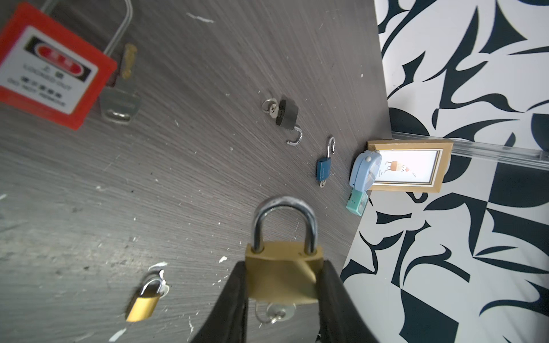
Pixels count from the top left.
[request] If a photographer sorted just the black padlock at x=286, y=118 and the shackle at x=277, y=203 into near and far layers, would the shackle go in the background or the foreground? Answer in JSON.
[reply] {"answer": "the foreground"}
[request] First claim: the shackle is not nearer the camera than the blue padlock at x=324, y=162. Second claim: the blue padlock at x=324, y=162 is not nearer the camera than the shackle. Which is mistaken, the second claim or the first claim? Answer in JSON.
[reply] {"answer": "the first claim"}
